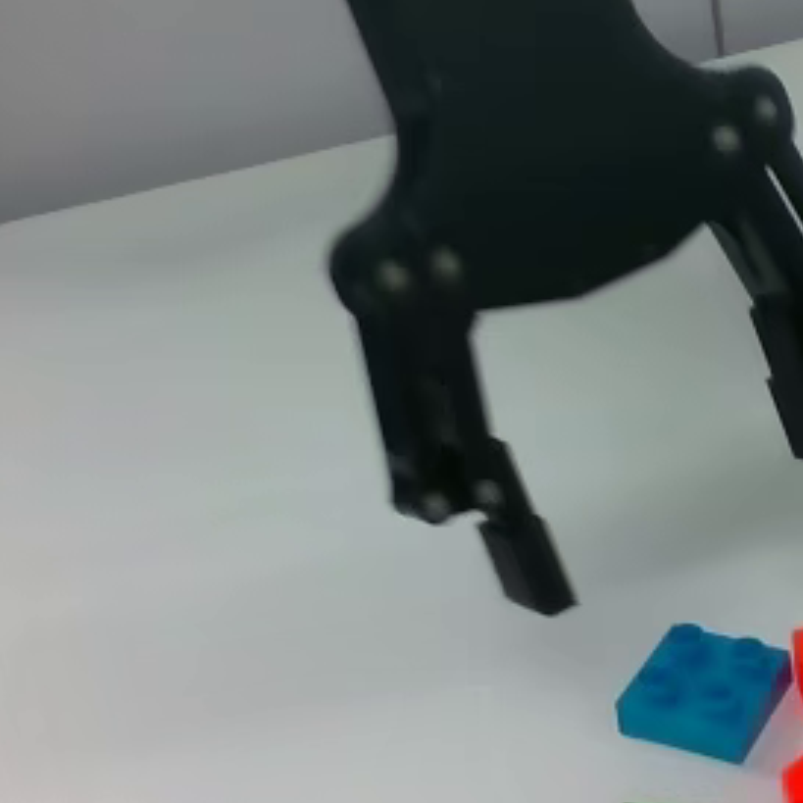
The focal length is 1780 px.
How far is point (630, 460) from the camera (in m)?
0.518
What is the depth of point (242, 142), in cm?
77.8
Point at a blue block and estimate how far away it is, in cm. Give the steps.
Position in the image: (701, 698)
Opposite edges: (636, 673), (770, 708)
Size in pixels = √((770 − 636)² + (708 − 673)²) = 138 px
Actual size ≈ 3.3 cm
Distance from the camera = focal length × actual size ÷ size in pixels = 1780 × 3.3 ÷ 138 = 42.6 cm
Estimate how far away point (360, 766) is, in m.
0.428
